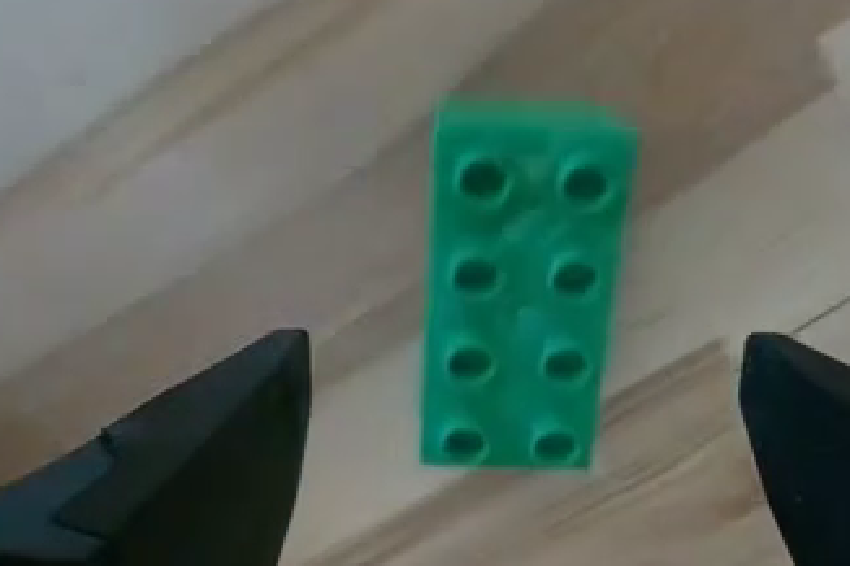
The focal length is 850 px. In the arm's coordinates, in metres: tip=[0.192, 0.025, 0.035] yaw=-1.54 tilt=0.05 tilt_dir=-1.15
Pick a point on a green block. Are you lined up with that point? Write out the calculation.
Green block: at (531, 159)
Going straight down, the gripper lands at: (522, 292)
Gap right in the image ≈ 0.001 m
Gap up in the image ≈ 0.022 m
Image right, in the arm's axes = (cos(yaw), sin(yaw)) = (cos(-1.54), sin(-1.54)) = (0.031, -1.000)
Image up, in the arm's axes = (-sin(yaw), cos(yaw)) = (1.000, 0.031)
Move = gap right × image right + gap up × image up = 0.001 × (0.031, -1.000) + 0.022 × (1.000, 0.031) = (0.022, 0.000) m
New position = tip + move = (0.192, 0.025) + (0.022, 0.000) = (0.214, 0.025) m
Distance to move = √(0.022² + 0.000²) = 0.022 m
Lined up (within 0.02 m)? 0.022 ≥ 0.02, so no
